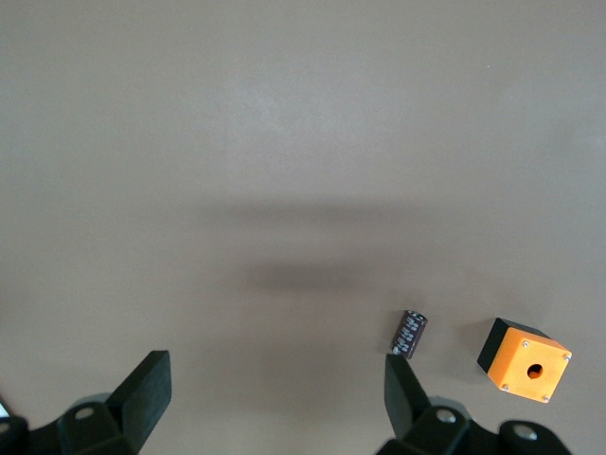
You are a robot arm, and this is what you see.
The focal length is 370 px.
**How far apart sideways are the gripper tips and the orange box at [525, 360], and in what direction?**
Right 0.299 meters

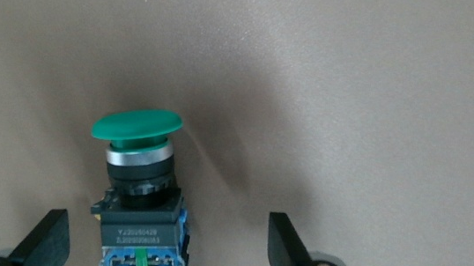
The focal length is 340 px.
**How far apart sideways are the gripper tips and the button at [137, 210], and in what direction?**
Left 0.012 meters

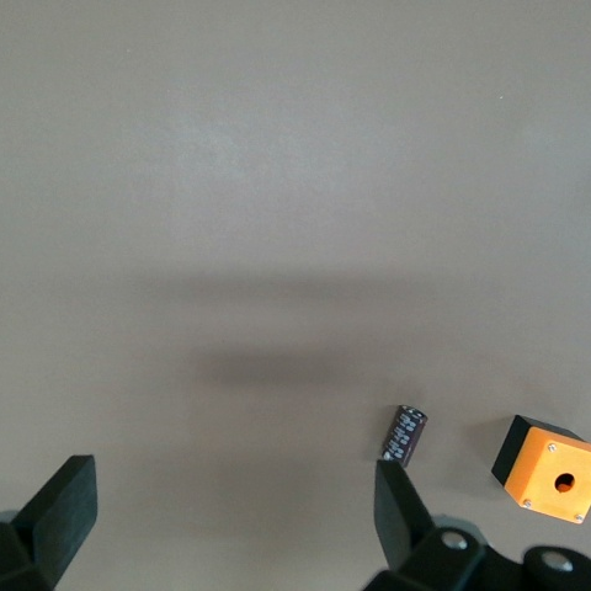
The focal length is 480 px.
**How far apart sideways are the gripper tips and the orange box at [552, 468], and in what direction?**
Right 0.298 meters

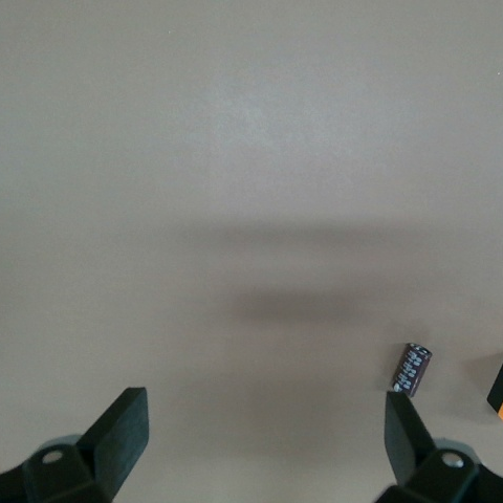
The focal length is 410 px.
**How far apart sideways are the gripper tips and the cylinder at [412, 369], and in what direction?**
Right 0.156 meters

